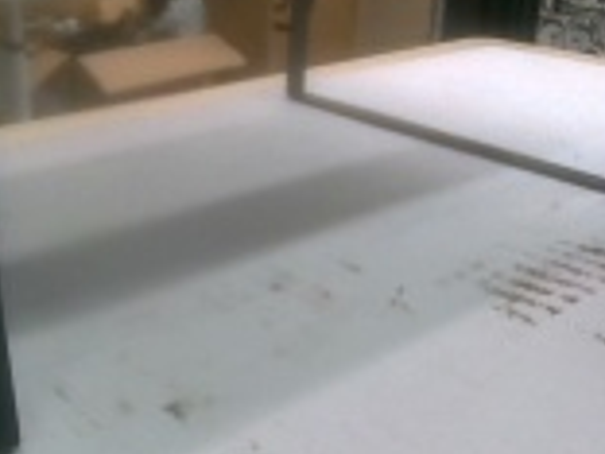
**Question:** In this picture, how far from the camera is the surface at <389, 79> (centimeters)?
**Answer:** 58.3 cm

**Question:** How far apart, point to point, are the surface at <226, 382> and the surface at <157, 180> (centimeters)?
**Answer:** 16.8 cm

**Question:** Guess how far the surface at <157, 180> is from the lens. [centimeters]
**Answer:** 38.9 cm

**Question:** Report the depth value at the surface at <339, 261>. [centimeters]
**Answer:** 31.6 cm

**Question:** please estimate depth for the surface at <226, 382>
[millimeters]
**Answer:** 241 mm

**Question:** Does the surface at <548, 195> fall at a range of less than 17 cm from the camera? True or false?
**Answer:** false

